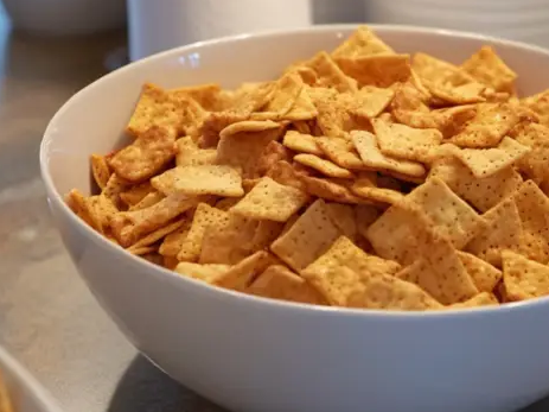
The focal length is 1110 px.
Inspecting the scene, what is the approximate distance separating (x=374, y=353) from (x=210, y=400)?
0.48 feet

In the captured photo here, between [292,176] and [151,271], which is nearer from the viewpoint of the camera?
[151,271]

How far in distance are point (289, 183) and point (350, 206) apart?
0.12ft

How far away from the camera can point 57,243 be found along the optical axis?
895 mm

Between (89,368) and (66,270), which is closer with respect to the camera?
(89,368)

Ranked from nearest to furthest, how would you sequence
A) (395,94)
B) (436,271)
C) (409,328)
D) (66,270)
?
(409,328)
(436,271)
(395,94)
(66,270)

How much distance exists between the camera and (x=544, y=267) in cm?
59

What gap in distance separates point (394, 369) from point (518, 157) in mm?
187

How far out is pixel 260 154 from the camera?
664 millimetres

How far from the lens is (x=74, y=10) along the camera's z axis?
133 centimetres

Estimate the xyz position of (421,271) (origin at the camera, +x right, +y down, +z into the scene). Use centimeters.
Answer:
(8, 3, 58)

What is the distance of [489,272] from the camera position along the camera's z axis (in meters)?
0.59

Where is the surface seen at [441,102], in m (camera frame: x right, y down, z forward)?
(0.11, -0.07, 0.71)

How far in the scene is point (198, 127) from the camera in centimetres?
70

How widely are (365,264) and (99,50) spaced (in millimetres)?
818

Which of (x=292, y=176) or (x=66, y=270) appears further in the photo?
(x=66, y=270)

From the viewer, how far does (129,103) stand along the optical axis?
772 millimetres

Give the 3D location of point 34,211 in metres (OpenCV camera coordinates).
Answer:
(-0.20, 0.00, 0.95)

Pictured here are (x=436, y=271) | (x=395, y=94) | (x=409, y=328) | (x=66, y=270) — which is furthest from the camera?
(x=66, y=270)

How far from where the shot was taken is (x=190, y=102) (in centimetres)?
74

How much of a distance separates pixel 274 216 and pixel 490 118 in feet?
0.54

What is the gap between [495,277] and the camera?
1.92 ft

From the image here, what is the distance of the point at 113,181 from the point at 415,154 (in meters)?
0.20
